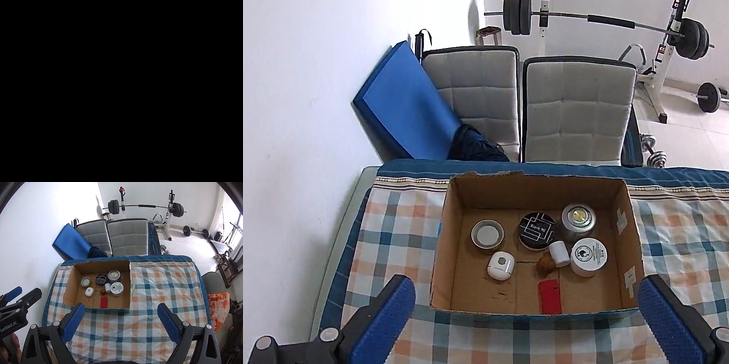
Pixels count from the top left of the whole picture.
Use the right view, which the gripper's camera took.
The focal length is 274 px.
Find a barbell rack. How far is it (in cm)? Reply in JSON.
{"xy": [609, 21], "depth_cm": 143.6}
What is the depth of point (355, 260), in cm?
46.6
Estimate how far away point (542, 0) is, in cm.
142.8
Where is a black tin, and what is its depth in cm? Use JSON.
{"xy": [536, 229], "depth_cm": 49.8}
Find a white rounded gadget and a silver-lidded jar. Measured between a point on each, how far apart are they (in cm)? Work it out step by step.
White rounded gadget: at (500, 266), depth ≈ 45.5 cm
Silver-lidded jar: at (487, 234), depth ≈ 48.9 cm
Gap across the image ≈ 5.7 cm
Depth gap = 48.9 − 45.5 = 3.4 cm
Straight-line distance = √(gap across the image² + depth gap²) = √(5.7² + 3.4²) = 6.6 cm
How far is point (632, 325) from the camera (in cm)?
41.3
